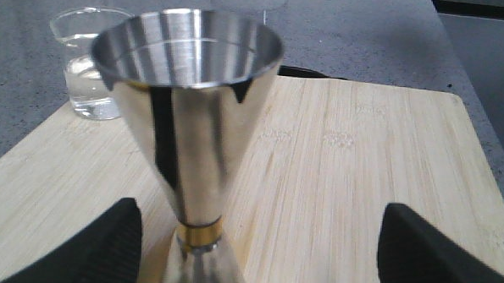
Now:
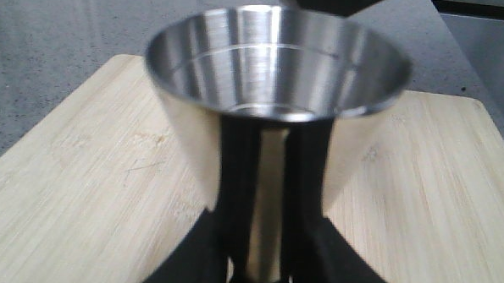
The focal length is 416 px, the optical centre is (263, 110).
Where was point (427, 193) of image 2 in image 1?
[394, 176]
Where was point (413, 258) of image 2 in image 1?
[373, 229]
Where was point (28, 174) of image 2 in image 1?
[45, 154]
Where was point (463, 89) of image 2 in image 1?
[449, 85]
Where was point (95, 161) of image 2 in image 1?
[102, 144]
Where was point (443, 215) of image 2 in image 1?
[405, 195]
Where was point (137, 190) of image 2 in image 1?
[137, 169]
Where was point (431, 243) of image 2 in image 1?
hidden
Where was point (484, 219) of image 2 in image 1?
[443, 199]
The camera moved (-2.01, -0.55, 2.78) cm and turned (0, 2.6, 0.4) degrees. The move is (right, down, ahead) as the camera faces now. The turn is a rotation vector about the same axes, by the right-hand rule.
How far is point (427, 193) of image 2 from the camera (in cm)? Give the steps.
Same point in image 1: (394, 176)
Lens distortion: small
With the camera's turn undone = (394, 176) rotated by (0, -2.6, -0.4) degrees = (374, 174)
Parallax in x = 374 - 427 = -53 px
Pixels from centre = 374 - 263 = 111 px
Depth = (focal length * move right - pixels from centre * move ahead) / parallax = (416 * (-2.01) - 111 * 2.78) / (-53) = (-836.16 - 308.58) / (-53) = -1144.74 / (-53) = 21.6 cm
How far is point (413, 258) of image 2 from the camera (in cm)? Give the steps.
Same point in image 1: (373, 229)
Lens distortion: small
With the camera's turn undone = (373, 229) rotated by (0, -2.6, -0.4) degrees = (354, 227)
Parallax in x = 354 - 413 = -59 px
Pixels from centre = 354 - 263 = 91 px
Depth = (focal length * move right - pixels from centre * move ahead) / parallax = (416 * (-2.01) - 91 * 2.78) / (-59) = (-836.16 - 252.98) / (-59) = -1089.14 / (-59) = 18.5 cm
